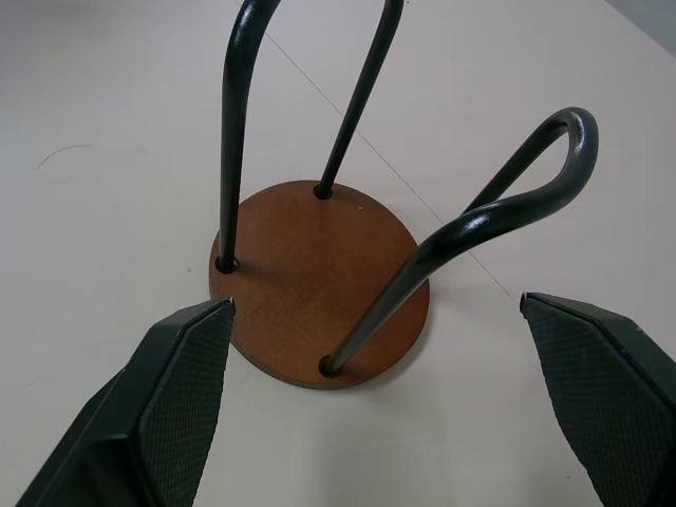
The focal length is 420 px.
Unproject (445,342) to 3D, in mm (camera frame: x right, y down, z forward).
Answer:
(53, 42, 197)

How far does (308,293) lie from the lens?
19.1 centimetres

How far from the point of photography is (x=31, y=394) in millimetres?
148

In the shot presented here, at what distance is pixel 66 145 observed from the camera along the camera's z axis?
0.195 m

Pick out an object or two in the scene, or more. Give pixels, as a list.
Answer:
- empty wire cup holder (319,279)

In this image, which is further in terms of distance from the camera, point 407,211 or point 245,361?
point 407,211

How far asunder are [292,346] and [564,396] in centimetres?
11.2

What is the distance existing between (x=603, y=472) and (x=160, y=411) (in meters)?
0.075

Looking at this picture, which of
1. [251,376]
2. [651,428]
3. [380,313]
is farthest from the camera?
[251,376]

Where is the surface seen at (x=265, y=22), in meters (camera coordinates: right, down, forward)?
(-0.015, -0.053, 0.095)

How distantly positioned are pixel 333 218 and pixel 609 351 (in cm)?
15.5

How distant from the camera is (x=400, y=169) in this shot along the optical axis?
0.242 metres

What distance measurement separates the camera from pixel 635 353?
0.221 feet

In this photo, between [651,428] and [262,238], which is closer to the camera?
[651,428]

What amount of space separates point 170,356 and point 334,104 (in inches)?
8.52

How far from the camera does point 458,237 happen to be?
0.087 meters

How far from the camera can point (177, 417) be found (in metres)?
0.067

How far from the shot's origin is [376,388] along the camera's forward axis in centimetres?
17.8
